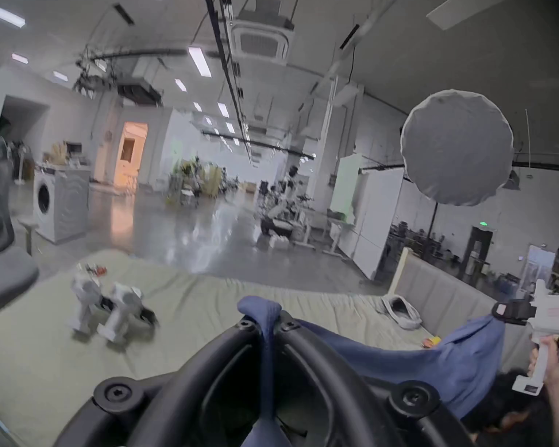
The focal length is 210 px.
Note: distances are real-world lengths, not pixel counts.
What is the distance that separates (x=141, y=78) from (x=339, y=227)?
276.24 inches

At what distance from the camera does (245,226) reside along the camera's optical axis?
477.1cm

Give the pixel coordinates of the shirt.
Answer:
[411, 356]

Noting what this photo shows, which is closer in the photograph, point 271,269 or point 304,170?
point 271,269

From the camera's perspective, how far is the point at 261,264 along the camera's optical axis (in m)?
2.853

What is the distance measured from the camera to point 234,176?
7279mm

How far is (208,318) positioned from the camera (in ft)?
2.461

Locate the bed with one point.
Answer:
(31, 340)

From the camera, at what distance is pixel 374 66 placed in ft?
13.984

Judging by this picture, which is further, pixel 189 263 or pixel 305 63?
pixel 305 63

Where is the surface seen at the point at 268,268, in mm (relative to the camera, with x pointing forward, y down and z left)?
(2757, 615, 143)

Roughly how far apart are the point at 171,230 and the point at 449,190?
375.6 cm

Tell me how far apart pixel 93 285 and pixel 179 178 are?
242.66 inches

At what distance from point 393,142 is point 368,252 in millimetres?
5511

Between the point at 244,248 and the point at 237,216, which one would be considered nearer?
the point at 244,248

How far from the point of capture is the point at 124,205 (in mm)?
3808

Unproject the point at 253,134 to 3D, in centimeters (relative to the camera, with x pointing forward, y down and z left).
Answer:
(741.4, -341.3, 95.5)

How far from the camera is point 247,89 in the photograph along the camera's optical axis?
696.4 cm

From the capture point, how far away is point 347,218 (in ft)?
13.234
